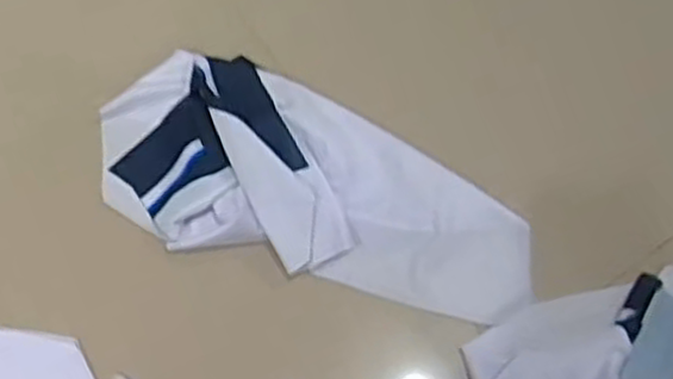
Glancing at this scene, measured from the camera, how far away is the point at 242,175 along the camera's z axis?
69.5 cm

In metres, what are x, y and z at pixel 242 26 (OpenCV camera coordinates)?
(-0.095, -0.164, 0.819)

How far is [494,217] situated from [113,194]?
1.095ft

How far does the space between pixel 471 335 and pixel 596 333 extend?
0.103 metres

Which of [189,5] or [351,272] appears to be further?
[189,5]

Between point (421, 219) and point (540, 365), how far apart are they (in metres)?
0.154

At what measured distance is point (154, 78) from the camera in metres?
0.749

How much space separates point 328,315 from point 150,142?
22.4cm

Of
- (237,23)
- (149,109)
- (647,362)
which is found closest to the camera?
(647,362)

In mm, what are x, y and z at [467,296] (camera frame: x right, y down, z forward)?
(111, 91, 695)

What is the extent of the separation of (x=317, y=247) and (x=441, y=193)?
117 millimetres

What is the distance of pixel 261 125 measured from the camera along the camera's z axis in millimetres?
705

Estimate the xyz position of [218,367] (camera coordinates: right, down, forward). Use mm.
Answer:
(-107, 161, 730)

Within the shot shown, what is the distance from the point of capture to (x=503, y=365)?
0.662m

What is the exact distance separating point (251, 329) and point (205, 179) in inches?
5.42

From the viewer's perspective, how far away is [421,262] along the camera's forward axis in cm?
70.2

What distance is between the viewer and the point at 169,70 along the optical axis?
0.747 metres

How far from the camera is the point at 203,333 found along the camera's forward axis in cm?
73.2

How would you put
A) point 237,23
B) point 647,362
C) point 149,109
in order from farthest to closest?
point 237,23
point 149,109
point 647,362

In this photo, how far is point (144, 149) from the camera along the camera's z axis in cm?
72.9

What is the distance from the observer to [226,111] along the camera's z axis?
71.0 cm

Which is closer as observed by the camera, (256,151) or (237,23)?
(256,151)
